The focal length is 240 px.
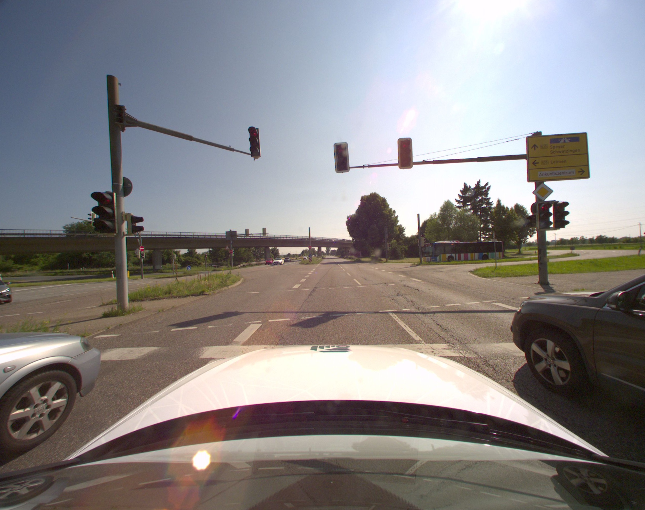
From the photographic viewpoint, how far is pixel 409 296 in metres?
8.61

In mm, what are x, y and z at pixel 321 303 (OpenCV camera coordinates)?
(-162, 1577, 7732)

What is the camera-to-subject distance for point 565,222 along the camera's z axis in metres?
10.2

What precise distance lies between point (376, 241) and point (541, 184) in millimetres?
39847

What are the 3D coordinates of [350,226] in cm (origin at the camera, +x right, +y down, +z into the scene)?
(517, -599, 5344)

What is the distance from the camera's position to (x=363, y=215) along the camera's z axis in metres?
50.7

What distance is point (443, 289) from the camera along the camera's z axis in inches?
385

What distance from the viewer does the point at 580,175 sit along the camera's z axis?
34.7 ft

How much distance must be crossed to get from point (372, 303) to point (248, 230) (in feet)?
125

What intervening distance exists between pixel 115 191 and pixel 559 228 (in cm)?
1641

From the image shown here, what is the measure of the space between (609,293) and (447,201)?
165 ft

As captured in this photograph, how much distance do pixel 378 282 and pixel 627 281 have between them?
10.9m

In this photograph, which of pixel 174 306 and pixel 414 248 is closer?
pixel 174 306

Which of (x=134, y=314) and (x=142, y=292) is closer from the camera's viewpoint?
(x=134, y=314)

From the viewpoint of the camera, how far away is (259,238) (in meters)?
64.3

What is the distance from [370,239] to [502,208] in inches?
1167

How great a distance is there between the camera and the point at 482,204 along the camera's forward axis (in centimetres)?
5665

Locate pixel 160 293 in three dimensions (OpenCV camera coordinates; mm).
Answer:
(-6581, 1562, 9534)

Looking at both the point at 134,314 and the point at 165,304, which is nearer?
the point at 134,314

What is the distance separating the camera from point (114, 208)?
22.0ft

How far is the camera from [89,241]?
39.9 metres

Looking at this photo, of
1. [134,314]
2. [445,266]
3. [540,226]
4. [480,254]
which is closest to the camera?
[134,314]

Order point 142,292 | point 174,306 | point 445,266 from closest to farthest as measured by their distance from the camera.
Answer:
point 174,306
point 142,292
point 445,266
